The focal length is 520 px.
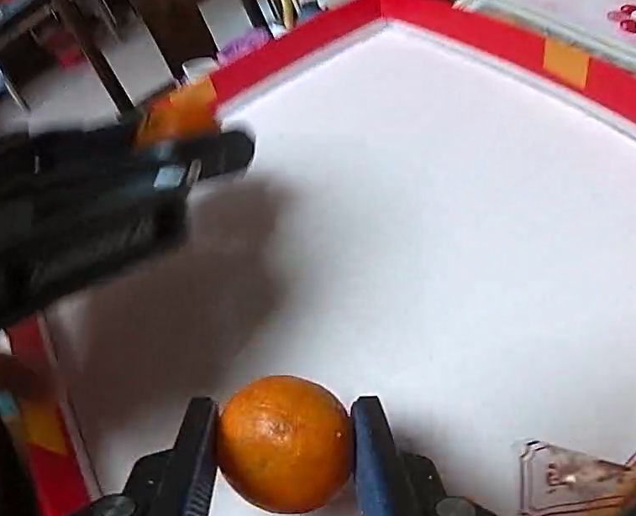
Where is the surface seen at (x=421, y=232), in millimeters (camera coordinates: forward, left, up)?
(187, -38, 9)

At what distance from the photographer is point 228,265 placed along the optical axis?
0.202 m

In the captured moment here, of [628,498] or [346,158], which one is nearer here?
[628,498]

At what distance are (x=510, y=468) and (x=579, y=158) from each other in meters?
0.131

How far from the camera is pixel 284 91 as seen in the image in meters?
0.283

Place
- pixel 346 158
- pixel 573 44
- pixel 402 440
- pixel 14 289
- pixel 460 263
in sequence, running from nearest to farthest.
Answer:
pixel 14 289, pixel 402 440, pixel 460 263, pixel 346 158, pixel 573 44

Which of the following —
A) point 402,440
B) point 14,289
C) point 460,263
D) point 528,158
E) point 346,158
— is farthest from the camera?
point 346,158

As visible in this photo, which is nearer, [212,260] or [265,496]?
[265,496]

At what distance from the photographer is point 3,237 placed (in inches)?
3.51

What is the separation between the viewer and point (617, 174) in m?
0.181

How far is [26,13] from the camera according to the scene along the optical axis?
2839mm

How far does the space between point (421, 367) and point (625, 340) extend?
0.066 meters

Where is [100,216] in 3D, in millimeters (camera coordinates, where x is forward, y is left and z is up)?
(105, 47, 9)

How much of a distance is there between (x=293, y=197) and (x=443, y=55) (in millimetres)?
126

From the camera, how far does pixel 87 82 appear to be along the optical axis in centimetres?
295.8

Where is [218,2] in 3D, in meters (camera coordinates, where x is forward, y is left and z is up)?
(3.142, 0.644, 1.729)

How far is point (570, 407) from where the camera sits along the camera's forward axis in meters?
0.131

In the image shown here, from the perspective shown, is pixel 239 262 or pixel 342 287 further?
pixel 239 262

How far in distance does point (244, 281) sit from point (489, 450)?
108mm

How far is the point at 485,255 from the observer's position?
0.174m

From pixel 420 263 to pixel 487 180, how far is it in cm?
4.9

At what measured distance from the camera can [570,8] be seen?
11.28 inches

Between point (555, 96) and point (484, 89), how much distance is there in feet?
0.117
